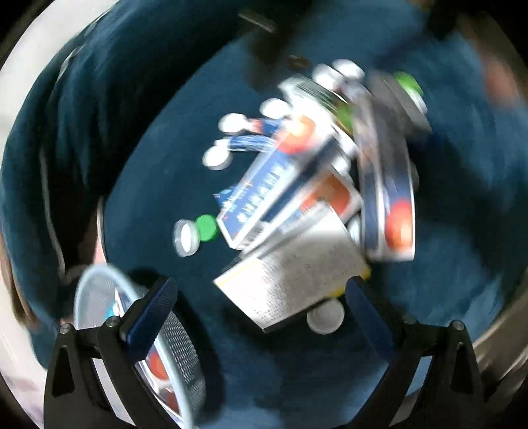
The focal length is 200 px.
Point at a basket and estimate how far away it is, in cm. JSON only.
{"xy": [95, 274], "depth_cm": 18.5}
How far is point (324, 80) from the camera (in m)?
0.189
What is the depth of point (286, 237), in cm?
14.1
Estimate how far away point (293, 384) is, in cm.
15.1
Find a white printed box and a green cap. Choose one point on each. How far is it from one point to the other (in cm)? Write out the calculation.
White printed box: at (290, 280), depth ~ 14.4 cm
Green cap: at (206, 227), depth ~ 21.8 cm
Offset in the image plane ~ 9.1 cm
Depth offset = 21.8 - 14.4 = 7.4 cm
Distance = sqrt(offset in the image plane**2 + depth offset**2) = sqrt(9.1**2 + 7.4**2) = 11.7 cm
